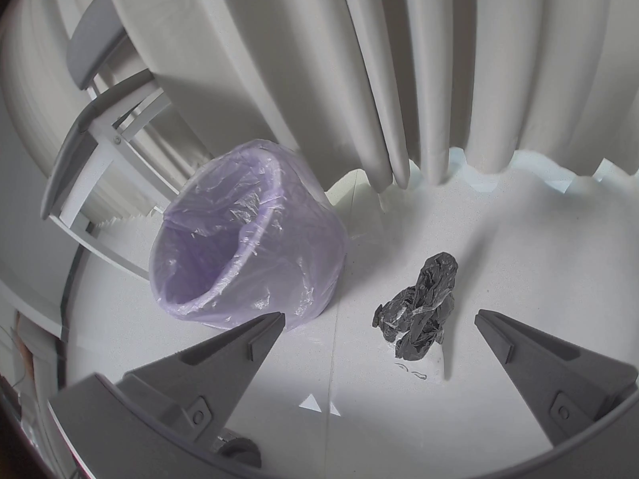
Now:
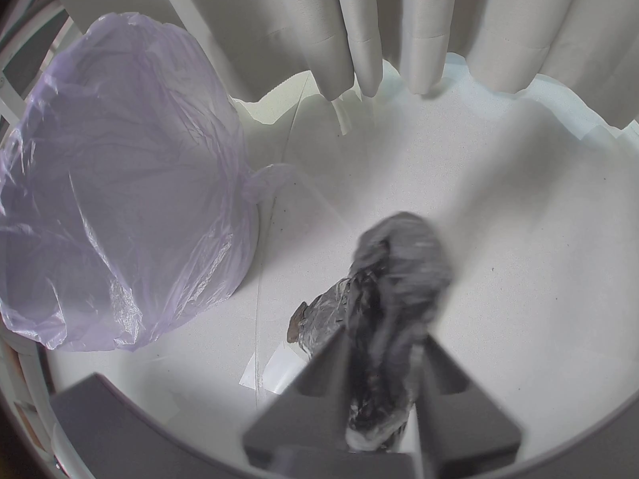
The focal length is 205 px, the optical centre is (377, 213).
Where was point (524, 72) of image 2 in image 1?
[500, 158]
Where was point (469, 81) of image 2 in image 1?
[468, 168]
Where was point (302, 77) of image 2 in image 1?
[354, 172]
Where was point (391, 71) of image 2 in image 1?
[415, 168]
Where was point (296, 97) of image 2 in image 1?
[350, 186]
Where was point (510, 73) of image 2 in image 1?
[491, 161]
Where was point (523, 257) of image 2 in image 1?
[509, 282]
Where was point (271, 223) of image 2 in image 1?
[344, 270]
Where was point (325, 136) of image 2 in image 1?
[375, 213]
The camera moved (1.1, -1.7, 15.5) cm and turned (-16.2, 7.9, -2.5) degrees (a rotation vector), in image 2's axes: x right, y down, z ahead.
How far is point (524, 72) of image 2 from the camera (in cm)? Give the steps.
Match in image 1: (500, 158)
Lens distortion: too large to triangulate
Depth: about 20.3 cm
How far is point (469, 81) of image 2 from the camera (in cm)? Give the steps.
Match in image 1: (468, 168)
Lens distortion: too large to triangulate
Depth: about 29.5 cm
